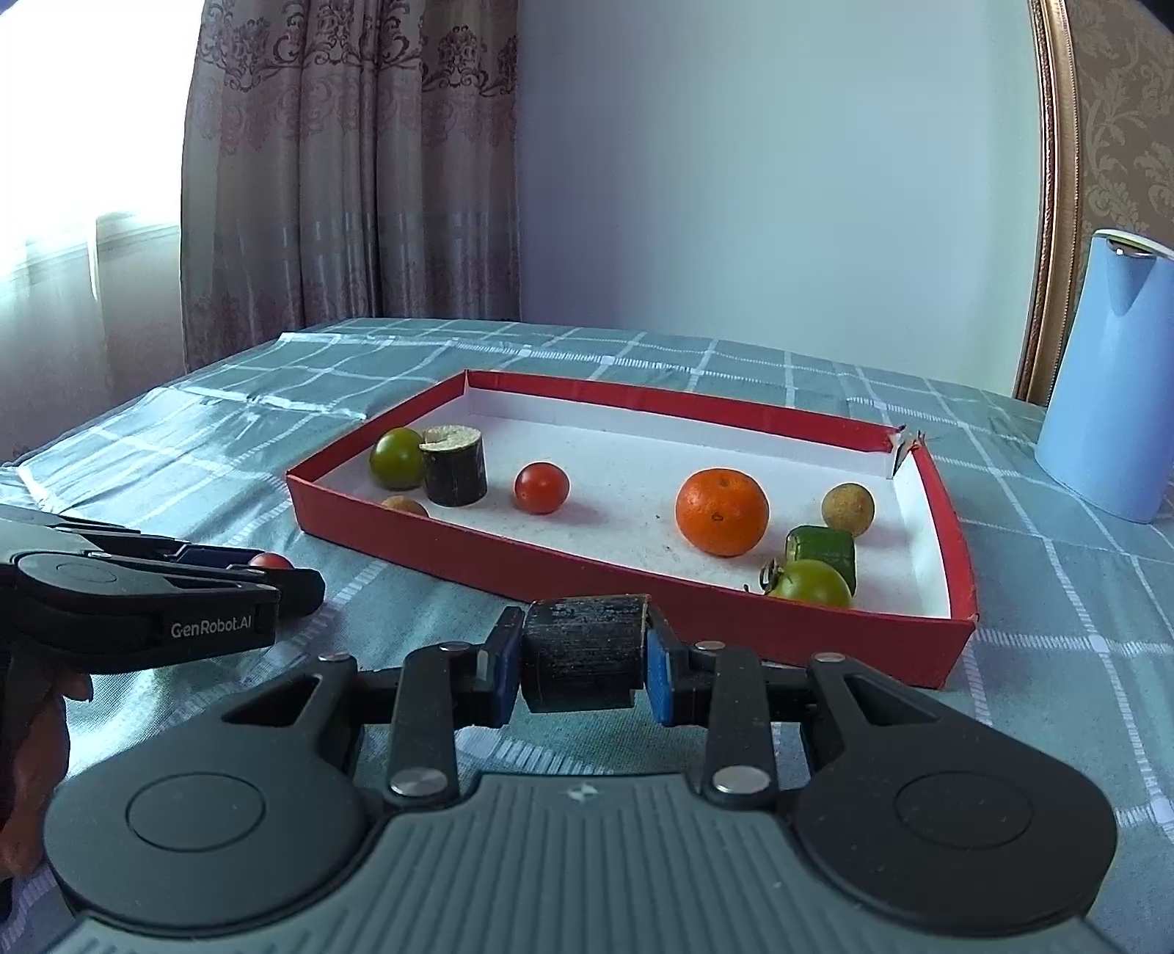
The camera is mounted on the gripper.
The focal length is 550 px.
Sweeping the dark cylindrical chunk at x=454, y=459 closer to the orange at x=723, y=511: fingers go on which side of the dark cylindrical chunk, left or right, in the camera view?
Answer: left
If the dark cylindrical chunk and the orange at x=723, y=511 traded places, would the dark cylindrical chunk end up to the right or left of the orange at x=723, y=511?
Answer: right
